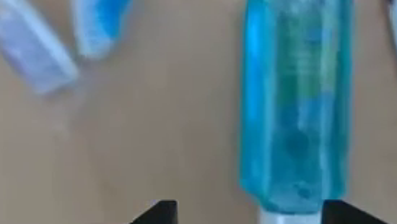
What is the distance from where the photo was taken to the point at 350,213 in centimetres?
9.4

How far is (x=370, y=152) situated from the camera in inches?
6.48

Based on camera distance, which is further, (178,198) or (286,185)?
(178,198)

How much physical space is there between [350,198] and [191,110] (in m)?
0.065

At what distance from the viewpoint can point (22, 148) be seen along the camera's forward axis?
160 millimetres

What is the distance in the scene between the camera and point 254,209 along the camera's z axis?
16.4 cm

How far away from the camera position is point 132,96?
0.161m

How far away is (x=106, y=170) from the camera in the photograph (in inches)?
6.36

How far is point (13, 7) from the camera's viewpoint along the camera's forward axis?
5.96 inches

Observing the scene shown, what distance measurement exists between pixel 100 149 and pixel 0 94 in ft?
0.126

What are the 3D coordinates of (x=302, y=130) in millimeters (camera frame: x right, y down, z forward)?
(32, 6, 142)

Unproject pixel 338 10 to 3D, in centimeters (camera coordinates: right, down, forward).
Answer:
(4.3, -3.1, 14.3)

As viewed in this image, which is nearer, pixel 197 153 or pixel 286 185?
pixel 286 185

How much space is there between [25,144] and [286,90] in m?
0.090

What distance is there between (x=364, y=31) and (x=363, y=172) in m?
0.050

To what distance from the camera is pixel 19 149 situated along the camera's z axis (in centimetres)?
16.0

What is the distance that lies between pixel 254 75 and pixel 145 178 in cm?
5.2

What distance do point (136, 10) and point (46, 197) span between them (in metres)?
0.071

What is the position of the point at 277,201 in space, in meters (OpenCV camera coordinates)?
(0.024, 0.028, 0.142)

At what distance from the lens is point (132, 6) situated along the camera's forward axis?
160 mm
